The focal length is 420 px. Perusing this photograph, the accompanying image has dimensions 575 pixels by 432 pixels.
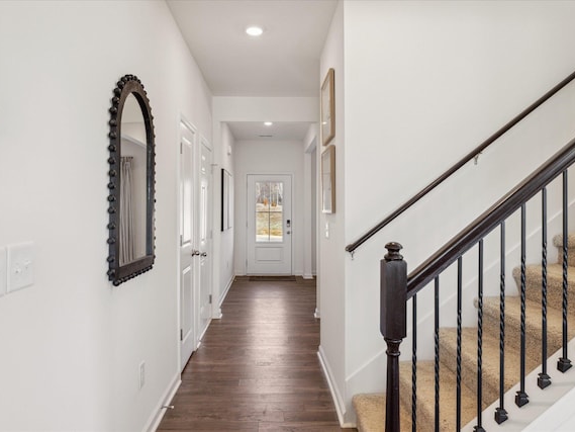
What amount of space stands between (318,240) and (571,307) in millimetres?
2359

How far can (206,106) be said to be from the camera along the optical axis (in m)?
4.43

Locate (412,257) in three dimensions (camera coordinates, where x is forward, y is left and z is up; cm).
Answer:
(248, -73, -24)

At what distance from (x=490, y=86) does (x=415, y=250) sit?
106cm

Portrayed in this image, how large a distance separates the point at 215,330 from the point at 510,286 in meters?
2.82

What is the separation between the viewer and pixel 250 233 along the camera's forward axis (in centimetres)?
781

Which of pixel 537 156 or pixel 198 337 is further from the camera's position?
pixel 198 337

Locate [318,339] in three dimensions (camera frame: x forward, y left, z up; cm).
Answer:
(401, -30, -117)

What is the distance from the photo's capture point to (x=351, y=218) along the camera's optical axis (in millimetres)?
2451

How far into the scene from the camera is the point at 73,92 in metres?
1.40

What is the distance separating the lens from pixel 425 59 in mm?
2482

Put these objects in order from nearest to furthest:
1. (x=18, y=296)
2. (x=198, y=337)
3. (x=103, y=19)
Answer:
(x=18, y=296)
(x=103, y=19)
(x=198, y=337)

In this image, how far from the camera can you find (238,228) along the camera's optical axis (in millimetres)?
7819

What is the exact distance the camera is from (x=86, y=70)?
4.94 feet

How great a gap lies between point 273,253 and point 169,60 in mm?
5369

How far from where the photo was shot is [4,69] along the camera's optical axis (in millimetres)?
1038

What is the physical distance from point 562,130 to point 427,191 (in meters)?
0.94

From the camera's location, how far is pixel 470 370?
6.65 ft

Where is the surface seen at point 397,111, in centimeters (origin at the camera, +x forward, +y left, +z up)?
(247, -64, 60)

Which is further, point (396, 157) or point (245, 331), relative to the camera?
point (245, 331)

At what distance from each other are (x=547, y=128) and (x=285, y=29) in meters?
1.85

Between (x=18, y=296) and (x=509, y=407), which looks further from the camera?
(x=509, y=407)

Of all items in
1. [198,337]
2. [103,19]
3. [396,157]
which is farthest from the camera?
[198,337]
